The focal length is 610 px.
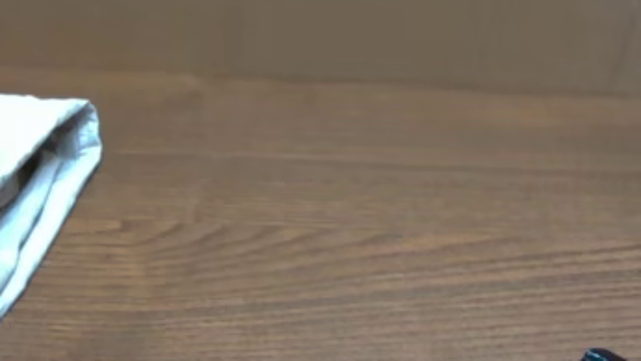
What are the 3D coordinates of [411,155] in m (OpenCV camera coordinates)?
(0.074, -0.021, 0.506)

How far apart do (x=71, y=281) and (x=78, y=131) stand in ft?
0.44

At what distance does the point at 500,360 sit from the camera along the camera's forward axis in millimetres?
328

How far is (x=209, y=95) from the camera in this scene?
56.9 cm

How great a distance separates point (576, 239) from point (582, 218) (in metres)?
0.03

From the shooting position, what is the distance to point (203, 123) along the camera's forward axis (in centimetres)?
52.1

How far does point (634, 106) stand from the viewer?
0.63m

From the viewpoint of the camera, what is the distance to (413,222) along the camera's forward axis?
426 mm

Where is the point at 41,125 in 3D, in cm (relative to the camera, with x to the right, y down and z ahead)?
(-19.0, -3.7, 39.9)

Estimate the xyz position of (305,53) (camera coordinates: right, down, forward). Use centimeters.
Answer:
(-1.6, -12.7, 59.9)

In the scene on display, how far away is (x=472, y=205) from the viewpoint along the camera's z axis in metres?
0.45

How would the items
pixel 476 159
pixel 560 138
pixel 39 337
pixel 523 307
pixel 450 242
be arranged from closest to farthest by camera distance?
pixel 39 337
pixel 523 307
pixel 450 242
pixel 476 159
pixel 560 138

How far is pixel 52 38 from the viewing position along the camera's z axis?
0.57m

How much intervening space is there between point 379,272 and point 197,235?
11.9 centimetres

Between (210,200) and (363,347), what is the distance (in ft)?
0.53

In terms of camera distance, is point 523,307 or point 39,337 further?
point 523,307

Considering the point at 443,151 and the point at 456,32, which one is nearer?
the point at 443,151

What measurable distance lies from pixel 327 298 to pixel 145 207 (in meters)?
0.14

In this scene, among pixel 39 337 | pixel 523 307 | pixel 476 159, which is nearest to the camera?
pixel 39 337

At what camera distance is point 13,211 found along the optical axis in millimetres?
373

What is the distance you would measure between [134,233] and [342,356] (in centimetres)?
15.8

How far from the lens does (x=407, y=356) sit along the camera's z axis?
0.32m

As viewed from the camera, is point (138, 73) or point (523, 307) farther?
point (138, 73)
